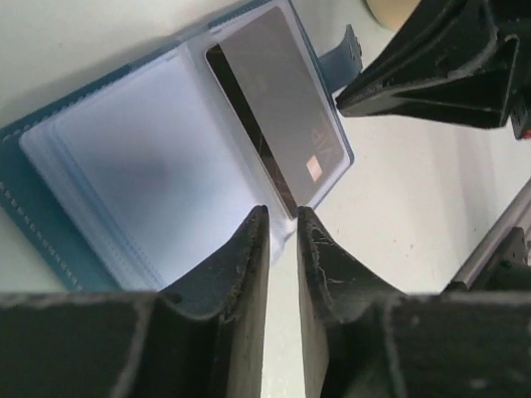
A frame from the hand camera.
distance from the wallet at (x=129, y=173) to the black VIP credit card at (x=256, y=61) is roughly 8 cm
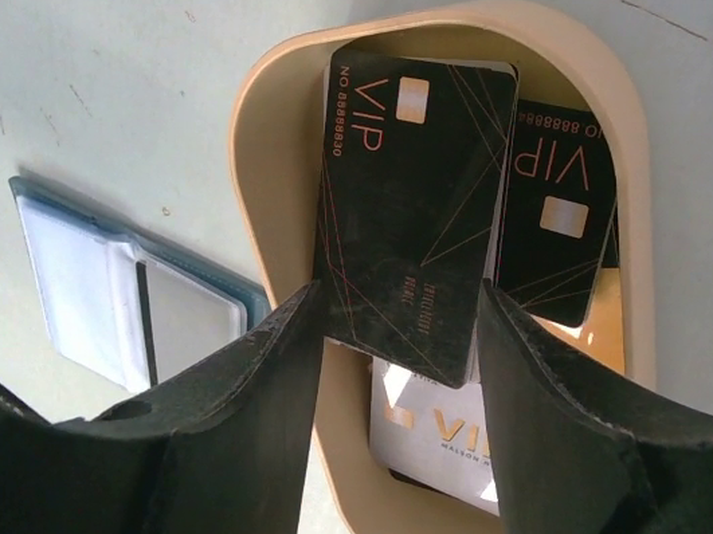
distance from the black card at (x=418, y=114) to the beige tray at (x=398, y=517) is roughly 15 cm
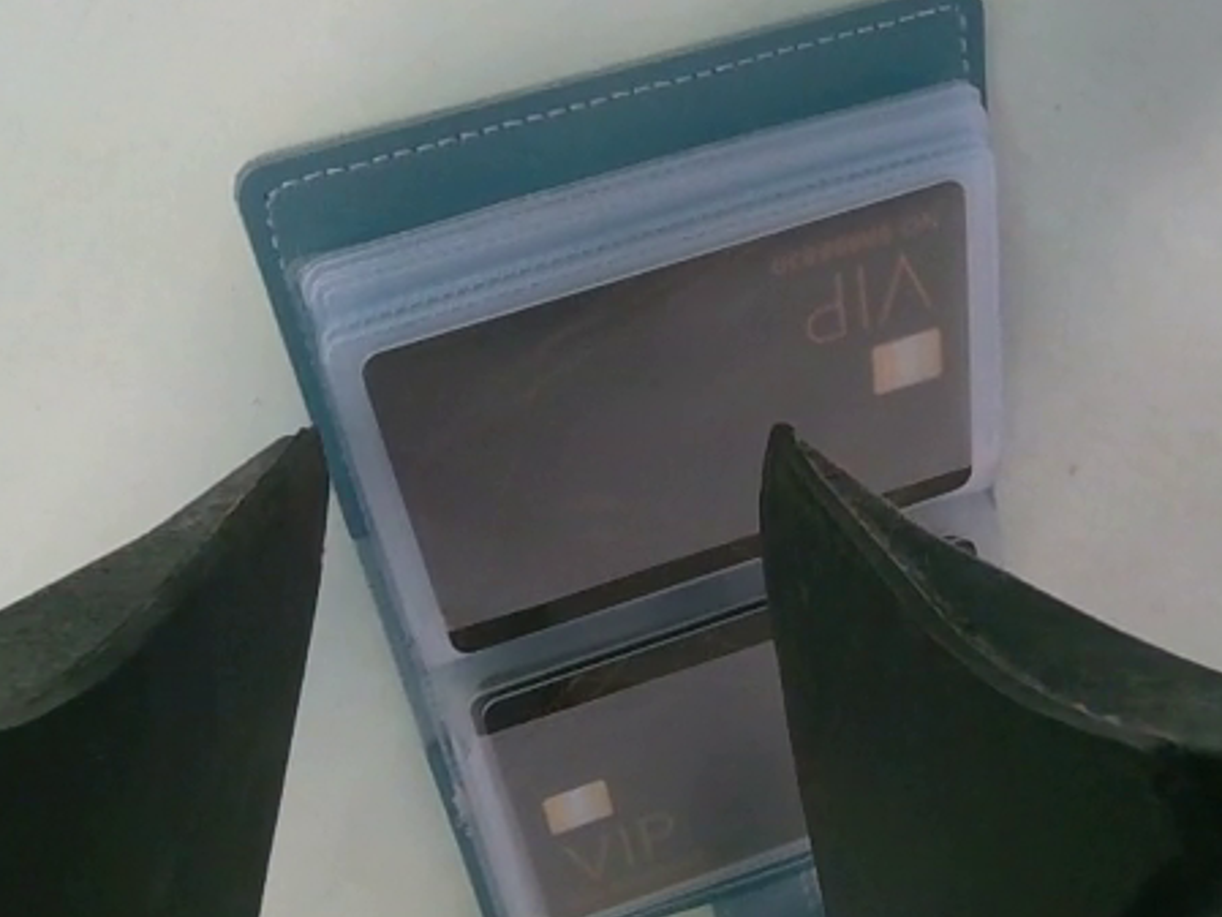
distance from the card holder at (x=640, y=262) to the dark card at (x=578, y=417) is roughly 2 cm
